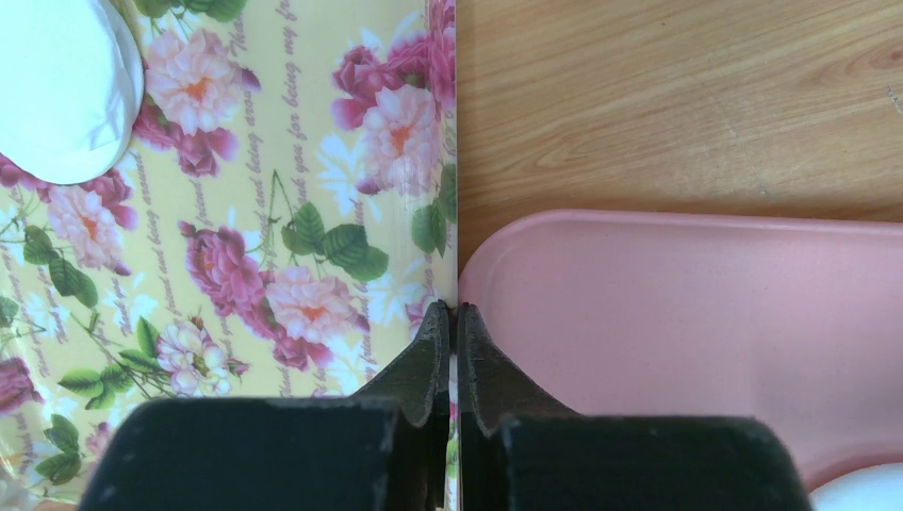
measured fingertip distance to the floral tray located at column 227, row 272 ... 86 millimetres
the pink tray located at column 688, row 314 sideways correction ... right: 75 millimetres
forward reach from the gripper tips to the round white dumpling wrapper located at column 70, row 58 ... 56 millimetres
